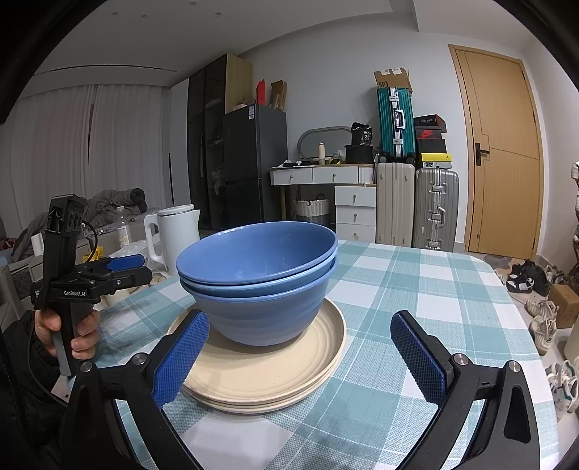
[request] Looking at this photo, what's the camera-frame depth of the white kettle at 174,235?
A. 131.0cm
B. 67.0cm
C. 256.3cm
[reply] B
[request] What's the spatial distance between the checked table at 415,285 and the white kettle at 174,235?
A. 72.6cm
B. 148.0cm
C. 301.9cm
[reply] A
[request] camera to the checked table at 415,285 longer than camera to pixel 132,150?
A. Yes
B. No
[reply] B
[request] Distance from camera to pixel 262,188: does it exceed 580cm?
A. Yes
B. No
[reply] B
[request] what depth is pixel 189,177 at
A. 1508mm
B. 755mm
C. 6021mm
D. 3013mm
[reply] D
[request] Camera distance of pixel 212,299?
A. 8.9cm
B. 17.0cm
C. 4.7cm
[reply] B
